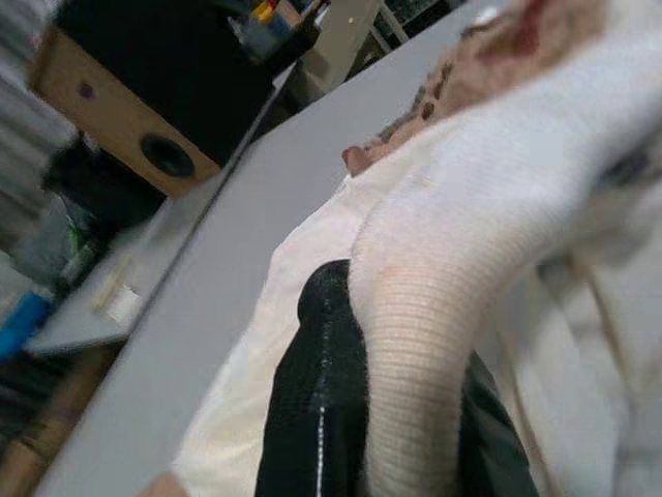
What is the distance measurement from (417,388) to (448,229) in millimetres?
24

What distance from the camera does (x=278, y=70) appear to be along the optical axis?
101.3 cm

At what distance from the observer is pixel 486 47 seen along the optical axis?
0.23 m

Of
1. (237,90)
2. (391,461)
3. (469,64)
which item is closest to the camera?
(391,461)

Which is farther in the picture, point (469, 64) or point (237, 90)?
point (237, 90)

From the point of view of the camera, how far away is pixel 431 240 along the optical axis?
0.206ft

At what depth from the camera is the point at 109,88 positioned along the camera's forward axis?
0.73 m

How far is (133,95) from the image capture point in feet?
2.36

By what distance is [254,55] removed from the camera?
108.5 cm

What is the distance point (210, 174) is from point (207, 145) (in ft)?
0.22

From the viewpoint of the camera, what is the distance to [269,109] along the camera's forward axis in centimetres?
90.3

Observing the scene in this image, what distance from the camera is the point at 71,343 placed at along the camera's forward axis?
0.83m

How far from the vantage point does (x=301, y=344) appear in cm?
6.6

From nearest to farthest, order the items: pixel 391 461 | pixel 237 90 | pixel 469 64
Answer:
pixel 391 461 < pixel 469 64 < pixel 237 90

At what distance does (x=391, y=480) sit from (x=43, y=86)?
3.225 feet

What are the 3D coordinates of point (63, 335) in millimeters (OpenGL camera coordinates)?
(-605, -183, -927)

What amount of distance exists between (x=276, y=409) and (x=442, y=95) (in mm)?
217

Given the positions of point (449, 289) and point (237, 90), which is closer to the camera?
point (449, 289)

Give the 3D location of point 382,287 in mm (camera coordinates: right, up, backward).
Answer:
(7, -5, -62)

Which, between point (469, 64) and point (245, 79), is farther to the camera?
point (245, 79)

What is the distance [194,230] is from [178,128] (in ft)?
0.69

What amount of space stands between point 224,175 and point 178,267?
22.3 cm

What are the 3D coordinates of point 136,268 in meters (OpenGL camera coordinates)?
(-0.392, -0.030, -0.820)
